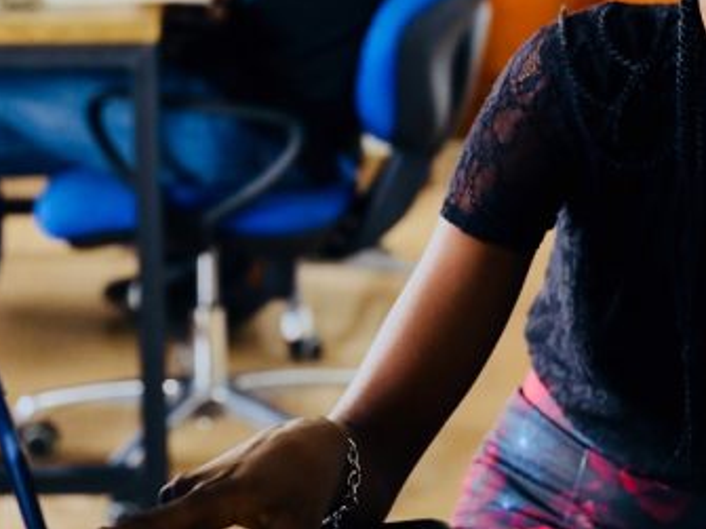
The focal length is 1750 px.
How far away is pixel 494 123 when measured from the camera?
1270 mm

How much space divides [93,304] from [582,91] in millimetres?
2076

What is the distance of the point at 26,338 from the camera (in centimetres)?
307

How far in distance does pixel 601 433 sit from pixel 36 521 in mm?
578

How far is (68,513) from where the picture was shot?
2.55 metres

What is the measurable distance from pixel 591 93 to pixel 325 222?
1225 millimetres

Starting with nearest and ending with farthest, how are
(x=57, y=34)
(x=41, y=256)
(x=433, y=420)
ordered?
1. (x=433, y=420)
2. (x=57, y=34)
3. (x=41, y=256)

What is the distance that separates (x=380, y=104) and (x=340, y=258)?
0.26 meters

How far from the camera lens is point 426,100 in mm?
2397

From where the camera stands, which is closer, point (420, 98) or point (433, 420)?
point (433, 420)

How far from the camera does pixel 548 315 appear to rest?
139cm

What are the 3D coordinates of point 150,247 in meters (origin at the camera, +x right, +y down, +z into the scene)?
(-0.27, -0.02, 2.35)

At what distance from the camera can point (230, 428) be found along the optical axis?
2.79 m

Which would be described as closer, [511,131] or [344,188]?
[511,131]

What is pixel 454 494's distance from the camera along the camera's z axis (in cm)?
256

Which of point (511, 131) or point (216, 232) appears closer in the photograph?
point (511, 131)

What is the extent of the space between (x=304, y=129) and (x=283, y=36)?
0.47 ft

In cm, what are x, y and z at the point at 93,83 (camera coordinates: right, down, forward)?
(-35, -25, 239)

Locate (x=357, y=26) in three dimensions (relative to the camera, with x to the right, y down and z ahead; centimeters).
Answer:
(1, -33, 244)

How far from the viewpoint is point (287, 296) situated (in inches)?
122

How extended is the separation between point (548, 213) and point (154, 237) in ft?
3.74

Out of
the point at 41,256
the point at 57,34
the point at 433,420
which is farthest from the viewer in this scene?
the point at 41,256

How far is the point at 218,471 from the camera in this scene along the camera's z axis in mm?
1057
